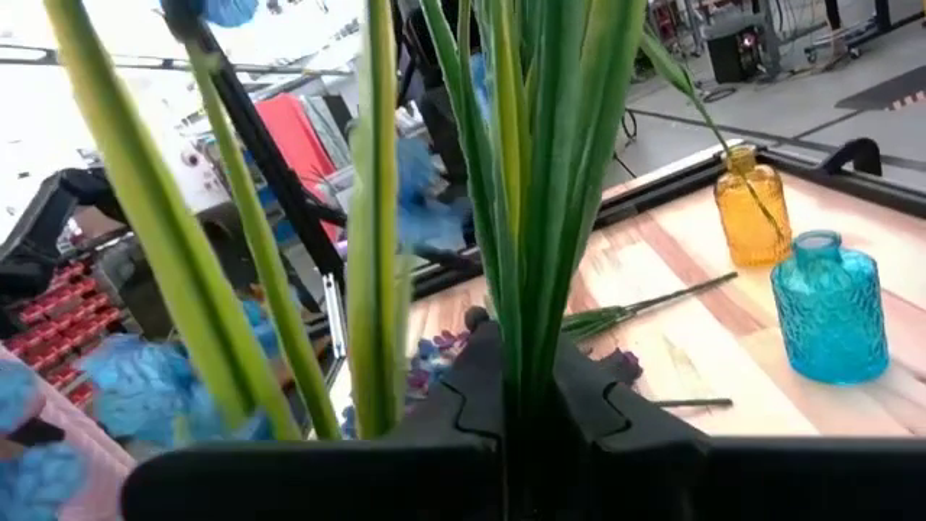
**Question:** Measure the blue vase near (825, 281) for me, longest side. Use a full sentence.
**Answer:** From one end to the other, the blue vase near (825, 281) is roughly 11.4 cm.

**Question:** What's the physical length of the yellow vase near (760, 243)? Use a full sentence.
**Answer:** The object referred to as the yellow vase near (760, 243) is roughly 13.2 cm long.

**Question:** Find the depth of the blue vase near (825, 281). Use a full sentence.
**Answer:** The depth at the blue vase near (825, 281) is 32.8 cm.

